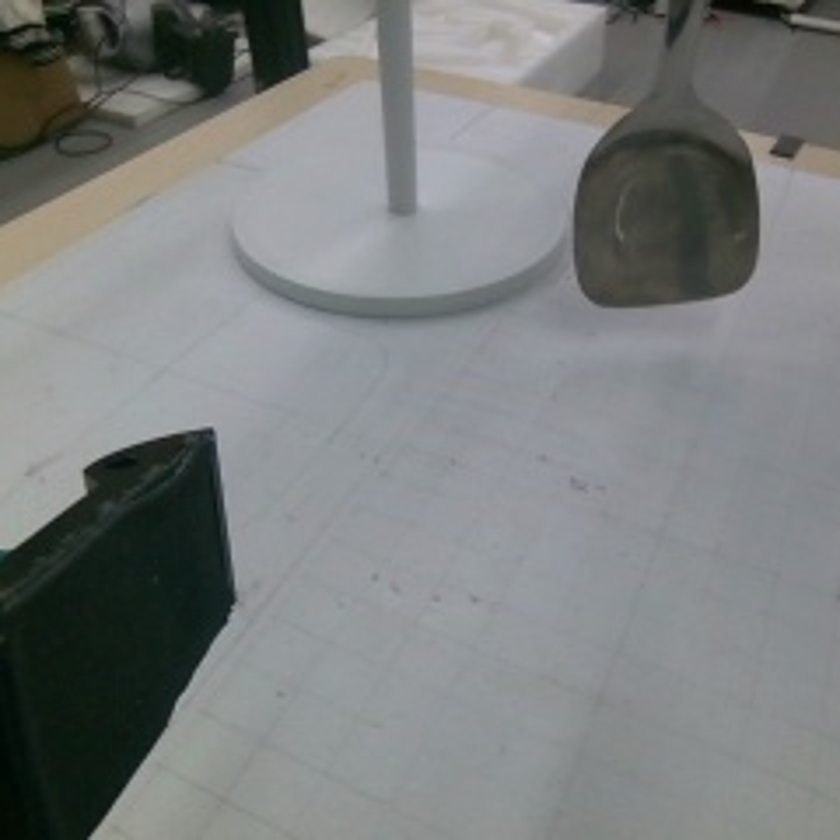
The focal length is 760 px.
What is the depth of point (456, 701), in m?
0.257
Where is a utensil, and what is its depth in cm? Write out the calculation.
Position in the image: (666, 187)
Opposite edges: (589, 154), (750, 154)
Size in pixels = 750 − 589 = 161 px
Physical size ≈ 7.3 cm
Depth = focal length × physical size ÷ size in pixels = 760 × 7.3 ÷ 161 = 34.5 cm
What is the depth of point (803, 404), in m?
0.379
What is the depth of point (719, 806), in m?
0.235
